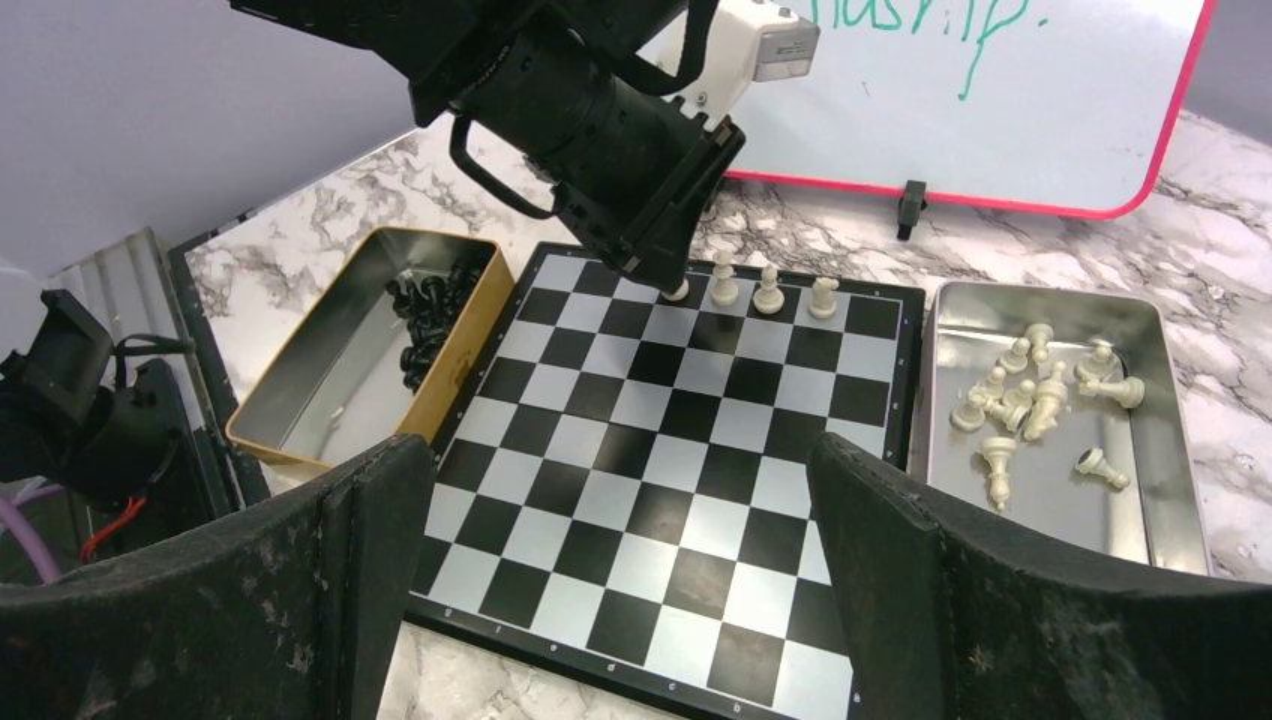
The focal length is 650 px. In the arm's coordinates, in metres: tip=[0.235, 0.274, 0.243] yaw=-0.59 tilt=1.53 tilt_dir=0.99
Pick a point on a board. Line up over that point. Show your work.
Board: pixel (624, 563)
Going straight down, the gripper lands at: (691, 667)
Offset right in the picture: about -0.033 m
Offset up in the picture: about 0.053 m
Picture right, in the arm's axes = (cos(yaw), sin(yaw)) = (cos(-0.59), sin(-0.59)) = (0.831, -0.556)
Picture up, in the arm's axes = (-sin(yaw), cos(yaw)) = (0.556, 0.831)
Move = offset right * picture right + offset up * picture up = -0.033 * (0.831, -0.556) + 0.053 * (0.556, 0.831) = (0.002, 0.062) m
New position = tip + move = (0.235, 0.274) + (0.002, 0.062) = (0.237, 0.336) m
Length of the move = sqrt(0.002^2 + 0.062^2) = 0.062 m
Lined up before moving (within 0.02 m)? 0.062 >= 0.02, so no
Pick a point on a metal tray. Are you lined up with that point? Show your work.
Metal tray: pixel (1137, 524)
Going straight down, the gripper lands at: (691, 667)
Offset right in the picture: about 0.233 m
Offset up in the picture: about 0.061 m
Picture right, in the arm's axes = (cos(yaw), sin(yaw)) = (cos(-0.59), sin(-0.59)) = (0.831, -0.556)
Picture up, in the arm's axes = (-sin(yaw), cos(yaw)) = (0.556, 0.831)
Move = offset right * picture right + offset up * picture up = 0.233 * (0.831, -0.556) + 0.061 * (0.556, 0.831) = (0.228, -0.079) m
New position = tip + move = (0.235, 0.274) + (0.228, -0.079) = (0.463, 0.195) m
Length of the move = sqrt(0.228^2 + (-0.079)^2) = 0.241 m
Lined up (within 0.02 m)? 0.241 >= 0.02, so no
